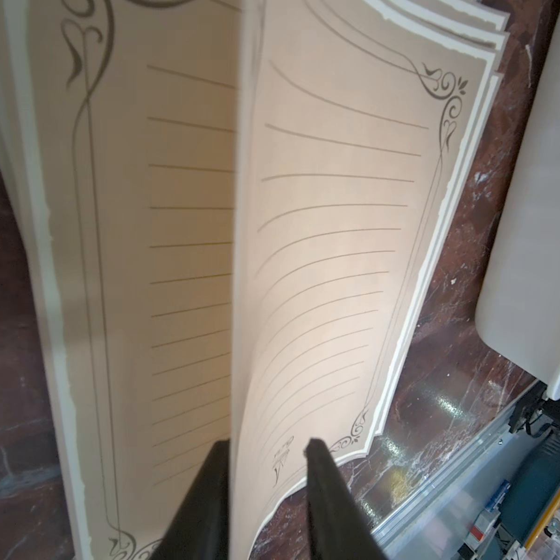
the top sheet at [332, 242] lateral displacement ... right by 30 millimeters
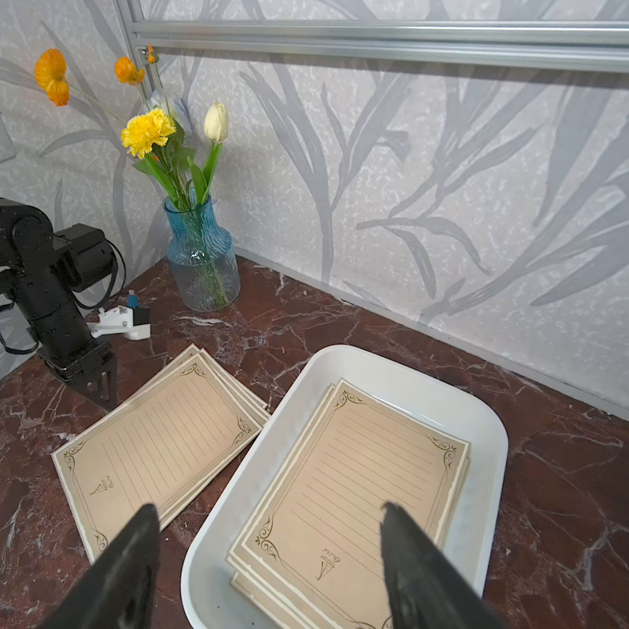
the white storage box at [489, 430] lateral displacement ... right by 262 millimeters
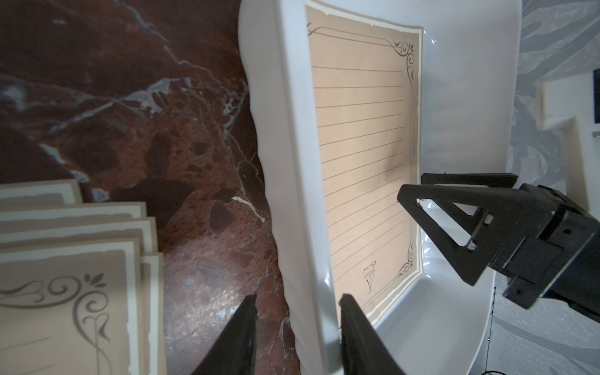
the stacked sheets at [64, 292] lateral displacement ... left by 96 millimeters
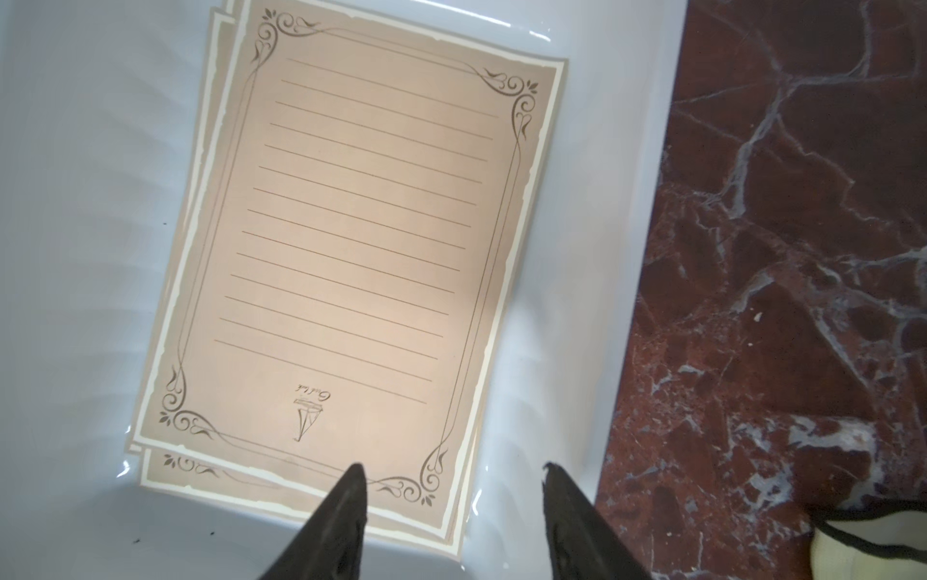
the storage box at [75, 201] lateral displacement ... left by 171 millimeters
